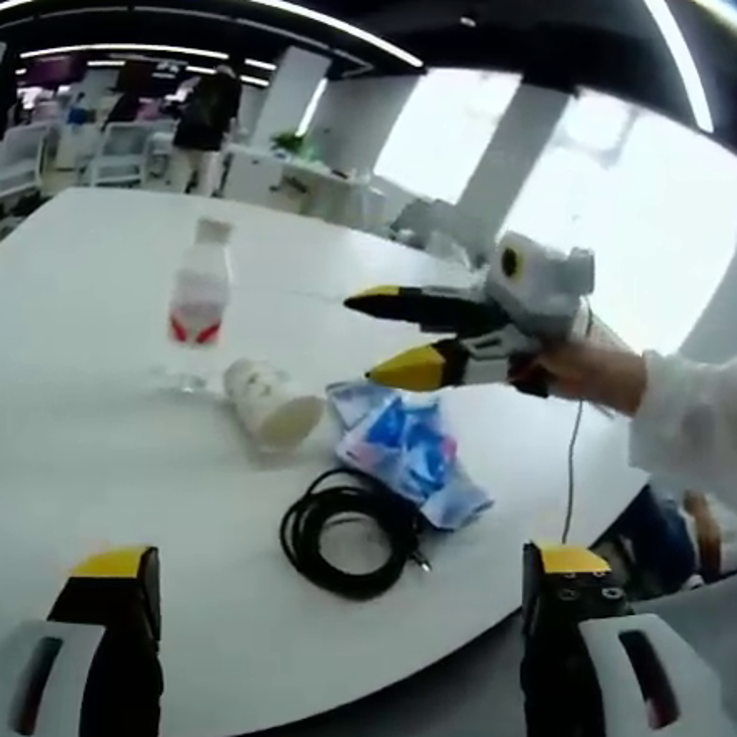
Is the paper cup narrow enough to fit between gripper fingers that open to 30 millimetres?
nope
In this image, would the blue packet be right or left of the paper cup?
right
